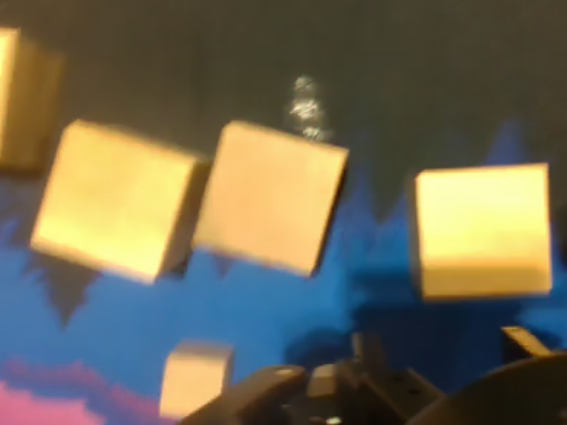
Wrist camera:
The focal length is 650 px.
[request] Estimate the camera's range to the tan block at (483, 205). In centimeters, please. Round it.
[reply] 31 centimeters.
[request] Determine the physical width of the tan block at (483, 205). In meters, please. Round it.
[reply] 0.06 meters.
